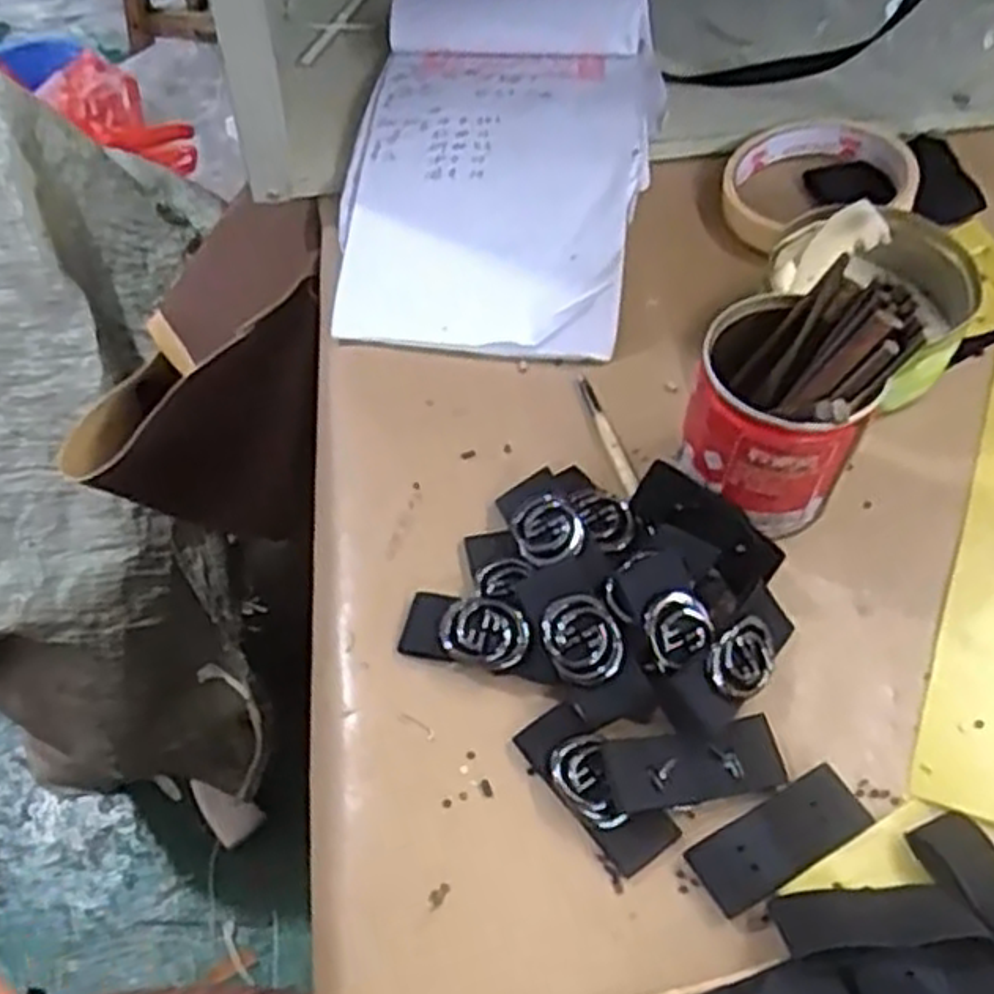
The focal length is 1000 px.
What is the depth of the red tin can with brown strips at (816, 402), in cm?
37.2
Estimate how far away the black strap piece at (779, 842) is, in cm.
33.3
